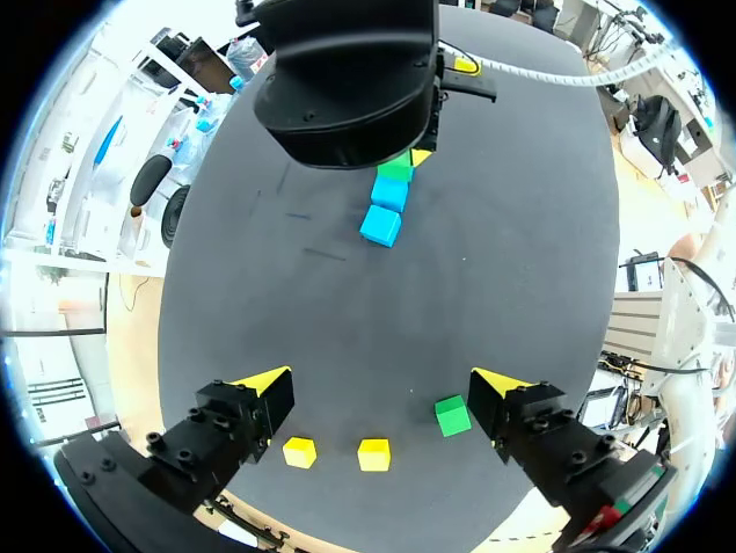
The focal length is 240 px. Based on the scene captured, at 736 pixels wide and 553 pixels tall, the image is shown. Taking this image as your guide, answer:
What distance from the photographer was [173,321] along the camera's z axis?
32.1 cm

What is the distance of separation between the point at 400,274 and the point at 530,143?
0.248 metres

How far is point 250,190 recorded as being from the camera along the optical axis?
0.995 feet

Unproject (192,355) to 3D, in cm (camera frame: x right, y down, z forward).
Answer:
(-28.6, 12.4, 30.6)

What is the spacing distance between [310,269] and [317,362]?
0.350ft

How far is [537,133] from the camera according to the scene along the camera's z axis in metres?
0.230

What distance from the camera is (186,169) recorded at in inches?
36.35

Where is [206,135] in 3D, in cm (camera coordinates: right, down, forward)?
(-76.9, -66.8, 82.1)

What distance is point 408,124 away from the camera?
73 mm

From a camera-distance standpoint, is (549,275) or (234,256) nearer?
(549,275)

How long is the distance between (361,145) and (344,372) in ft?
0.780

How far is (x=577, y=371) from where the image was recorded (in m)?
0.198

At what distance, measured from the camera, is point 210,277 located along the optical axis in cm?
30.6

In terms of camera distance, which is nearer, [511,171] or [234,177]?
[511,171]

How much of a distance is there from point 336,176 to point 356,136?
8.81 inches

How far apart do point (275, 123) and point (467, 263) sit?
22.3 centimetres

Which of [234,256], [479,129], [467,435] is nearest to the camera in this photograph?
[467,435]

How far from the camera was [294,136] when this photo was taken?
0.070 m

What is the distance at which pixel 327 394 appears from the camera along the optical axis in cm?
25.8

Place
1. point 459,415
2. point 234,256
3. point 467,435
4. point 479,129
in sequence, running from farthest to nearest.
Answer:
1. point 234,256
2. point 479,129
3. point 467,435
4. point 459,415

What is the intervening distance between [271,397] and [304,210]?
0.239 meters

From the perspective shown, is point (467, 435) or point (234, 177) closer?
point (467, 435)

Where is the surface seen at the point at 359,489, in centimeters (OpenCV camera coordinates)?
(-1.6, 29.1, 23.9)
